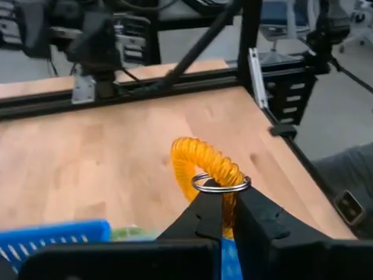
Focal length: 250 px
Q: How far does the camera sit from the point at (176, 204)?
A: about 42 cm
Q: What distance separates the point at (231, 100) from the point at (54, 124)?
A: about 42 cm
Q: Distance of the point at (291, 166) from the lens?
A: about 47 cm
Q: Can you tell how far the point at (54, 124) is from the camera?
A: about 58 cm
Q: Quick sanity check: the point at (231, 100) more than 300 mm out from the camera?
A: yes
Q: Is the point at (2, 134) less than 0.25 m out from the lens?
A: no
